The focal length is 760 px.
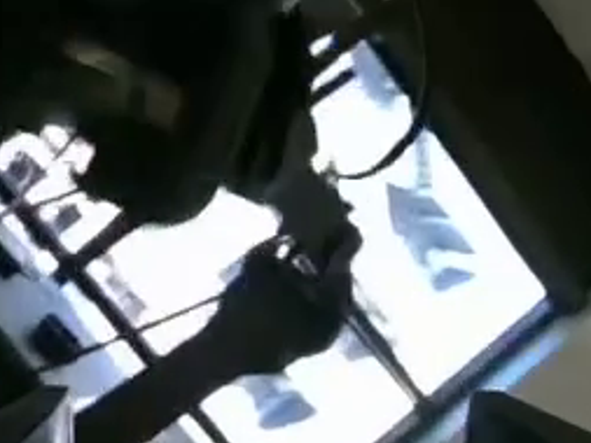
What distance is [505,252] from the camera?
3668 mm

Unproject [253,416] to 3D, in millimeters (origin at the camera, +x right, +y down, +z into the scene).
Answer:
(-201, 903, 3444)

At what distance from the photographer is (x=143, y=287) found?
3.240 m

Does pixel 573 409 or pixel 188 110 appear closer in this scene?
pixel 188 110

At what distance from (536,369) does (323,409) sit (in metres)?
0.947

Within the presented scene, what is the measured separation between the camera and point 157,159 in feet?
0.666

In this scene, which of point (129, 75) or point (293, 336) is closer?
point (129, 75)

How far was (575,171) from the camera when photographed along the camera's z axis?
143.94 inches

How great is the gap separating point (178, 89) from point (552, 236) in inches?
142.80

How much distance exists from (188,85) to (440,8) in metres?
3.501

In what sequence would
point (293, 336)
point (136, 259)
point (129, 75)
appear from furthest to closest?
point (136, 259)
point (293, 336)
point (129, 75)

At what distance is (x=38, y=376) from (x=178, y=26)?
0.682m

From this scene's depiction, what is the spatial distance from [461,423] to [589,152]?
1366 millimetres

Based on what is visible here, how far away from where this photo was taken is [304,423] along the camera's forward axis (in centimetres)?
348.6

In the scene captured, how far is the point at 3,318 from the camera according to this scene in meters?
0.832

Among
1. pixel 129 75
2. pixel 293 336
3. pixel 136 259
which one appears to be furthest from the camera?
pixel 136 259

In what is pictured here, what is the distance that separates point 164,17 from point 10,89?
44mm

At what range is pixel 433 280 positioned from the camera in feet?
11.856

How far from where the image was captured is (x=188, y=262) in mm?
3282

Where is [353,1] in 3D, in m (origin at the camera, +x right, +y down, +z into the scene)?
(0.238, -0.961, 3.475)

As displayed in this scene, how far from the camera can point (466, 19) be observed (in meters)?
3.548

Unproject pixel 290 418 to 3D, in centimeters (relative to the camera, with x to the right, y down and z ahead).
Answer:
(-2.9, 91.7, 347.5)
